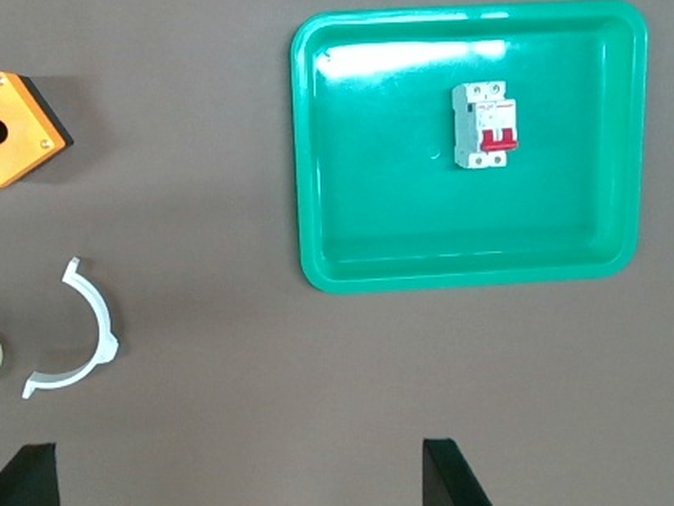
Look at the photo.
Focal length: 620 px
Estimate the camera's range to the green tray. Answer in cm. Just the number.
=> 61.5
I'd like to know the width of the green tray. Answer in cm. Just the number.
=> 32.7
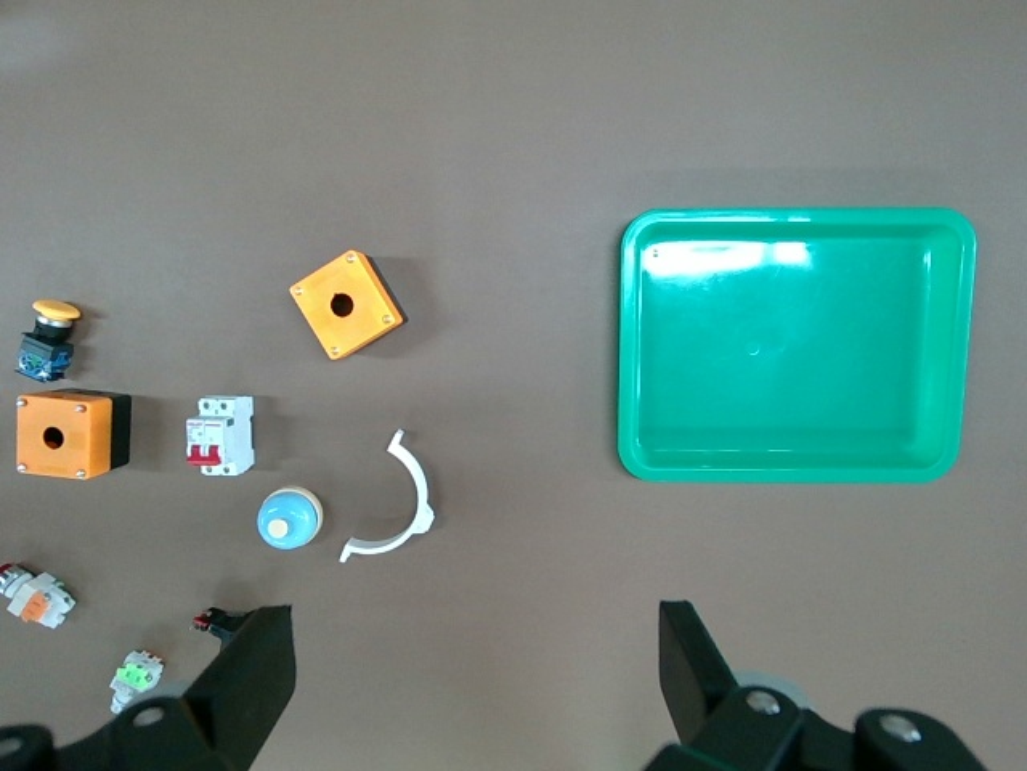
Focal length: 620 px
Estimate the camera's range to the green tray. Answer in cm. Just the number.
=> 61.6
